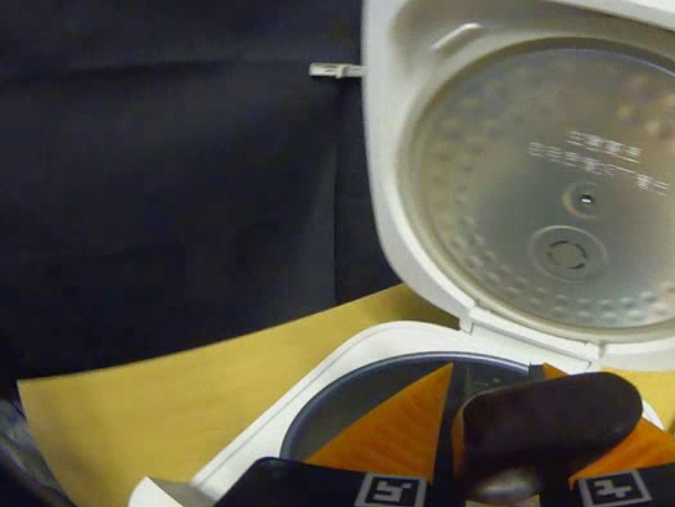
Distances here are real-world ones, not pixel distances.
Q1. The spot at pixel (248,211) and the spot at pixel (309,57): distance? Round it.
A1. ~45 centimeters.

Q2. Which is nearer to us in this shot, the spot at pixel (309,57) or the spot at pixel (481,336)?
A2. The spot at pixel (481,336).

Q3. Looking at this photo, what's the depth of the spot at pixel (248,211)? Round it.
A3. ~101 centimeters.

Q4. Could you estimate how far the spot at pixel (625,110) is from the camera? Round it.
A4. ~12 centimeters.

Q5. Tell me if the spot at pixel (507,61) is farther away than the spot at pixel (228,155). Yes or no?
A5. No.

